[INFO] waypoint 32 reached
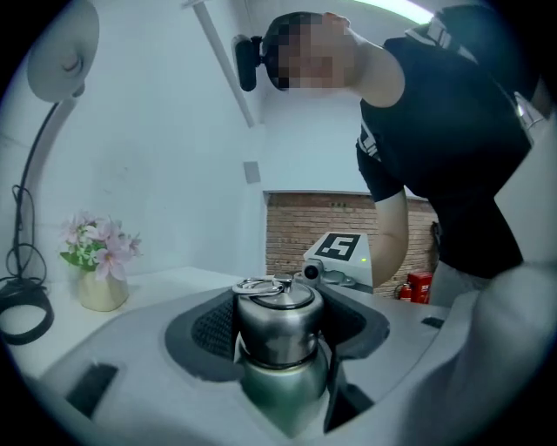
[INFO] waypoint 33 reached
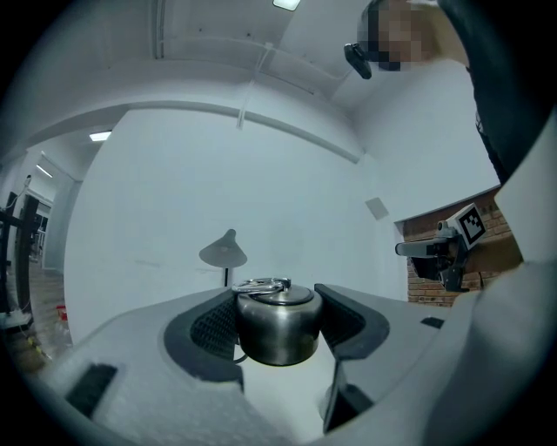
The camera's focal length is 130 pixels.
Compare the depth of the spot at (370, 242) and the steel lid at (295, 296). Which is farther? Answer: the spot at (370, 242)
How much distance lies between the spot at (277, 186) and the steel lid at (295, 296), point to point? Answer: 0.8 metres
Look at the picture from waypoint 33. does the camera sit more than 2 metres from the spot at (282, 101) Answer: no
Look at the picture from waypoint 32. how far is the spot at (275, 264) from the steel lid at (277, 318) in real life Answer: 1.4 metres
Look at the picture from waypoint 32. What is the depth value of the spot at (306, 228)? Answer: 1.4 metres
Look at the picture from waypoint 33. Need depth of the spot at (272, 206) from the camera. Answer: 0.8 metres
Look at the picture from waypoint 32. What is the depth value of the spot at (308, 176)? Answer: 1.3 metres
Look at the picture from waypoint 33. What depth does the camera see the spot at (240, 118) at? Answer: 0.8 metres
